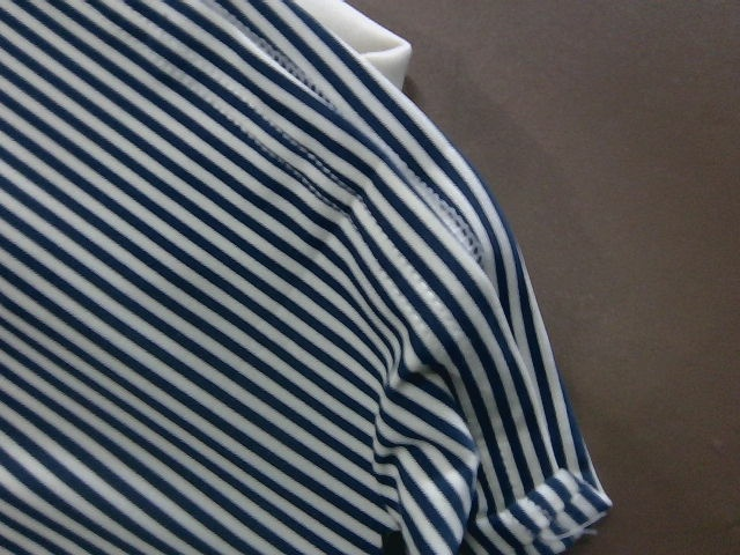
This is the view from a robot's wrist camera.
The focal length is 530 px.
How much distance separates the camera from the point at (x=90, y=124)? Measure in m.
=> about 0.156 meters
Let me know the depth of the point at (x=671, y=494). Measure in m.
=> about 0.155 meters
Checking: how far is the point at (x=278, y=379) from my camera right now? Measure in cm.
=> about 15.3 centimeters
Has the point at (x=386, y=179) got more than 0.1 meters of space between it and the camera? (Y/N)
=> Y
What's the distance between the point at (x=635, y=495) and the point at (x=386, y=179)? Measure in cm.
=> about 11.6 centimeters
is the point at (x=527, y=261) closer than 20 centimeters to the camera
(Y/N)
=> Y
